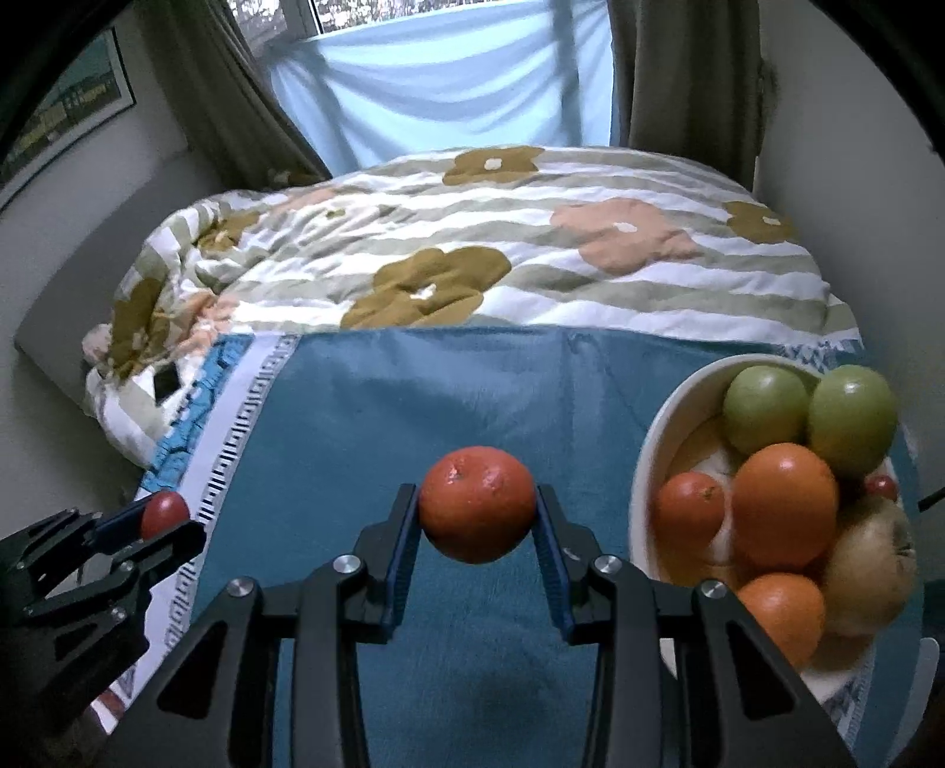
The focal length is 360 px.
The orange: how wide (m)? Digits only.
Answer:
0.034
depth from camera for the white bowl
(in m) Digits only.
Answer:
0.144
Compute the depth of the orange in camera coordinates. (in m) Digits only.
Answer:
0.094
